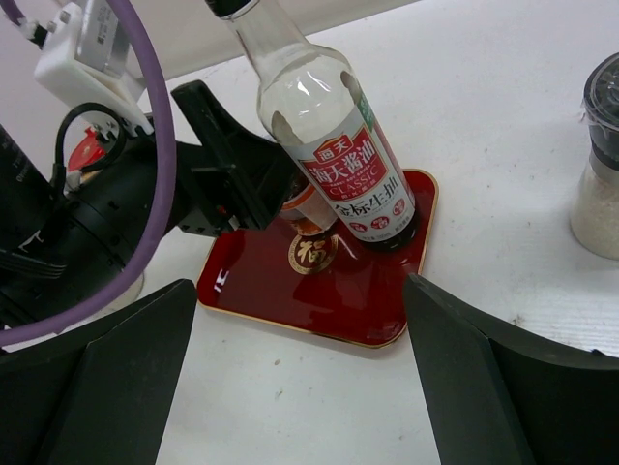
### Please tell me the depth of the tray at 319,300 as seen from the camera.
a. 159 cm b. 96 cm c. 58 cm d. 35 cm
d

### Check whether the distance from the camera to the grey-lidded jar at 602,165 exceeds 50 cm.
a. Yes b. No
b

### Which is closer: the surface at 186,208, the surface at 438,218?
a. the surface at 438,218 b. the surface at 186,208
b

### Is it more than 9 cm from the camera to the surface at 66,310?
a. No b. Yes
b

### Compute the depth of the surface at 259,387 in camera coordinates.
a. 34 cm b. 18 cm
a

